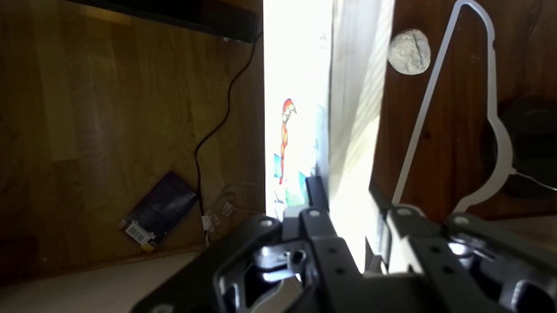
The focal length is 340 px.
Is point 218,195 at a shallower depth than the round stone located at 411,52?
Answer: no
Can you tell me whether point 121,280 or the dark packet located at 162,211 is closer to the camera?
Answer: point 121,280
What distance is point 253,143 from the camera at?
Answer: 94.9 centimetres
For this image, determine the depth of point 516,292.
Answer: 10.1 centimetres
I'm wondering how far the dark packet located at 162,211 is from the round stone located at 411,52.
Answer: 70.9 centimetres
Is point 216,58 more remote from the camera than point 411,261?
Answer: yes
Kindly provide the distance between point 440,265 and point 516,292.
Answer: 3.1 centimetres
